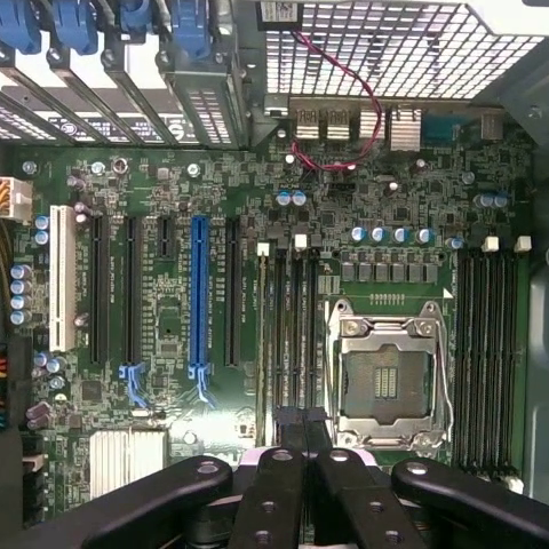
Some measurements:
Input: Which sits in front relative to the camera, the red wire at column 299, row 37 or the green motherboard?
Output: The red wire.
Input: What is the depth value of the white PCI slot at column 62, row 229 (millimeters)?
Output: Approx. 264 mm.
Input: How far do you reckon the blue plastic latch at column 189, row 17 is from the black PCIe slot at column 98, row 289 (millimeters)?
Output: Approx. 172 mm.
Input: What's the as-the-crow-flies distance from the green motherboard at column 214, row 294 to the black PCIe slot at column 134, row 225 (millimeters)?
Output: Approx. 64 mm.
